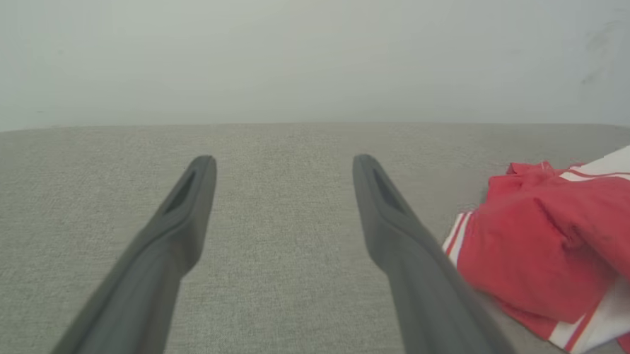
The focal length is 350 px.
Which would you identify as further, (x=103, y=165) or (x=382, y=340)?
(x=103, y=165)

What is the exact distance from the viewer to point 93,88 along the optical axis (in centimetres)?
57.4

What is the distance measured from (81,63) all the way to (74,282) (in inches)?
18.62

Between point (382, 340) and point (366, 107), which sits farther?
point (366, 107)

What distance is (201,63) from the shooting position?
0.584 metres

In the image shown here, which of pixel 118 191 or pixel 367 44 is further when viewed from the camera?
pixel 367 44

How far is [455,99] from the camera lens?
2.386 ft

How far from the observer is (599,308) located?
233mm

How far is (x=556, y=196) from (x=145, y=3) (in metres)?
0.587

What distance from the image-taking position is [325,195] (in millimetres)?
329

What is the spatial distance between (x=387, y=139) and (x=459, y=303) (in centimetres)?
39.1

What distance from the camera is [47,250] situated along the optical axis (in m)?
0.249

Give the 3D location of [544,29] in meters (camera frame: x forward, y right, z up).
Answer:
(0.675, 0.456, 0.293)

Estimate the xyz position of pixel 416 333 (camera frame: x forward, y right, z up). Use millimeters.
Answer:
(68, 19, -29)

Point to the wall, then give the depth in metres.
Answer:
(298,3), 0.559 metres

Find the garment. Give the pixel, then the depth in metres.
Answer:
(553, 244), 0.219 metres

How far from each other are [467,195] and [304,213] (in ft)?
0.541

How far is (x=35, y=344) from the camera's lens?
7.76 inches

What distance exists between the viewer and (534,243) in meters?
0.224
